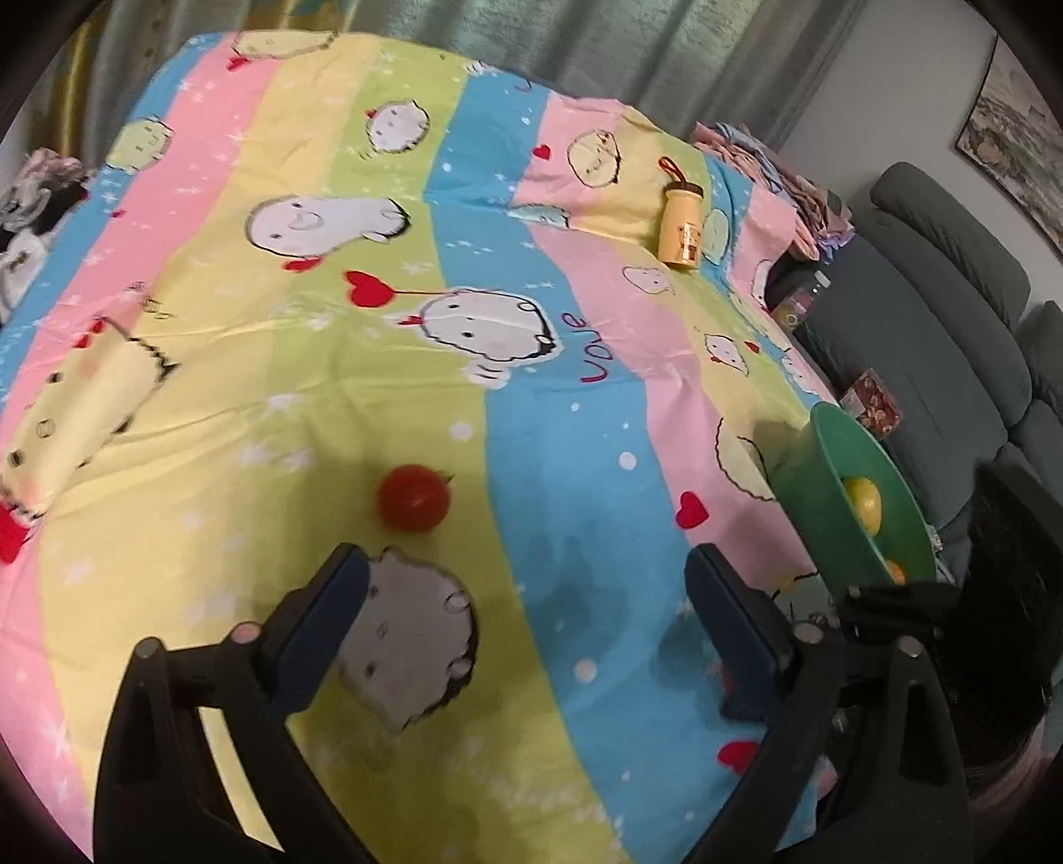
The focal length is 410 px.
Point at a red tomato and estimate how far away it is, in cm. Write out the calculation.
Pixel: (415, 493)
Edges: (413, 464), (413, 532)
Size in the image = 532 − 464 = 68 px
True size ≈ 3.0 cm
Depth = focal length × true size / size in the image = 410 × 3.0 / 68 = 18.1 cm
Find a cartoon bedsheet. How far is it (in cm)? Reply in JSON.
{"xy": [333, 262], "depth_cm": 25.9}
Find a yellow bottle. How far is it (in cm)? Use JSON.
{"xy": [681, 223], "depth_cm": 52.6}
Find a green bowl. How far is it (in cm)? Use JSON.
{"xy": [836, 448], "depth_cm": 32.3}
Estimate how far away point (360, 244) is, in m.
0.292
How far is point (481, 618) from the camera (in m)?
0.168
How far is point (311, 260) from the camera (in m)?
0.268
